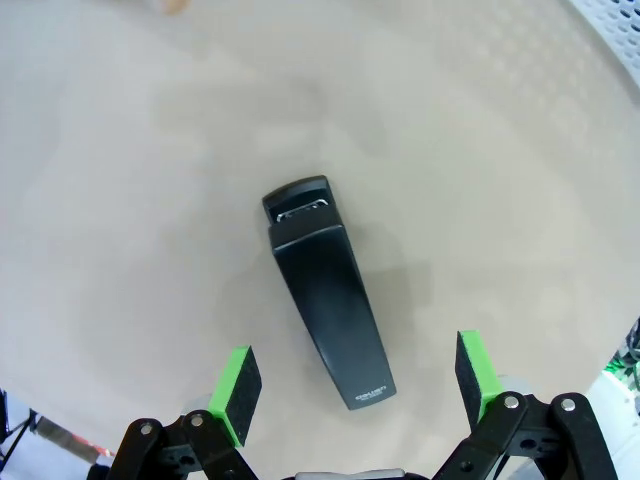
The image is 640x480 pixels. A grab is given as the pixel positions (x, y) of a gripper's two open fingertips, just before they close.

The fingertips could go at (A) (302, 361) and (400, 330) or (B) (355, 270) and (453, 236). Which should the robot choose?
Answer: A

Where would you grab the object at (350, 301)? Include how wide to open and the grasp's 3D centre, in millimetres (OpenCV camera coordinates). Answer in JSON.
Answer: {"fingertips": [[288, 326], [384, 290]], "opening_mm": 49, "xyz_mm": [8, 30, 171]}

